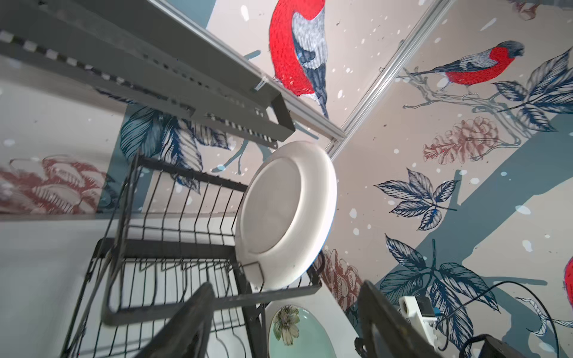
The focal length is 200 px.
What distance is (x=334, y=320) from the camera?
61.7 cm

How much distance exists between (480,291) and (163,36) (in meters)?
0.853

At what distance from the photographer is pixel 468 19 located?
0.589 m

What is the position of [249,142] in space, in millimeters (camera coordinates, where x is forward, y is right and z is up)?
(610, -107, 90)

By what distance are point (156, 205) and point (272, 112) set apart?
1.313 feet

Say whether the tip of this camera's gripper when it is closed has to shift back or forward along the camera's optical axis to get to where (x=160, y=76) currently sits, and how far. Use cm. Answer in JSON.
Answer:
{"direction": "forward", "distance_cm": 14.2}

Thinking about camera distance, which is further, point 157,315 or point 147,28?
point 147,28

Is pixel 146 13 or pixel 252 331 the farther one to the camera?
pixel 252 331

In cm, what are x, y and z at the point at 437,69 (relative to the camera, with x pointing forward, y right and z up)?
(62.7, 47.5, 30.8)

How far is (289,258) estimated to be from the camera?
8.88 inches

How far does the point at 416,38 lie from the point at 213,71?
0.679 meters

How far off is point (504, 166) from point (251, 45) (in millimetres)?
671

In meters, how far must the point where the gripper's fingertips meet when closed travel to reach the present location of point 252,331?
0.414

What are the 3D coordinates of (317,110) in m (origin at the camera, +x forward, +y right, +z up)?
(0.669, 0.107, 0.199)

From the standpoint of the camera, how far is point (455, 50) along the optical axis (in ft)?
1.970

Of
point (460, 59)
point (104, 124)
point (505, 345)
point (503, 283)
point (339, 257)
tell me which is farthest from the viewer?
point (339, 257)

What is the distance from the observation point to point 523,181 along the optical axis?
47.8 centimetres

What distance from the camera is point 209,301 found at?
8.9 cm

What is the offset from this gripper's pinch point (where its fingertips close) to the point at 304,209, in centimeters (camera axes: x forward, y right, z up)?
(13.9, 2.3, 1.4)

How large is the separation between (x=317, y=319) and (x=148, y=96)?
0.643m

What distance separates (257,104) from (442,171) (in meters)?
0.553

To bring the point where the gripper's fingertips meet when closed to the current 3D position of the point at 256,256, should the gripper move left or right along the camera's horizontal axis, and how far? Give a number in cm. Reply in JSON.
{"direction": "left", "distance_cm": 3.6}

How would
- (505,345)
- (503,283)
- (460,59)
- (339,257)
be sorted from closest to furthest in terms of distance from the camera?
(505,345) < (503,283) < (460,59) < (339,257)

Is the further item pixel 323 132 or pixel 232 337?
pixel 323 132

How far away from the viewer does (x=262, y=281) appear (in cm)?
24.3

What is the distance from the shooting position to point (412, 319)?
1.187 ft

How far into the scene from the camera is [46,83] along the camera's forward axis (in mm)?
310
